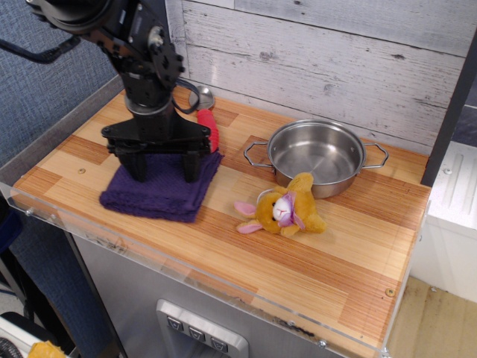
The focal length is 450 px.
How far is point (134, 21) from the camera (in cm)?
30.2
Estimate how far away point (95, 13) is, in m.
0.254
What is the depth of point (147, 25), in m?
0.319
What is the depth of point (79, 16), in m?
0.254
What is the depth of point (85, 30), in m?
0.286
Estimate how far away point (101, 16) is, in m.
0.275
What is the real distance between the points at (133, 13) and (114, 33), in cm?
1.9
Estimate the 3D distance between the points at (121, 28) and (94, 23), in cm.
2.6
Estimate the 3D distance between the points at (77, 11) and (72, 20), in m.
0.012
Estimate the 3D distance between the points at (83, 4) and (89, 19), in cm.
0.9
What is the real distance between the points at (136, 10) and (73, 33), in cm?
4.5
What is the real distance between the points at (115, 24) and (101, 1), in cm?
4.1
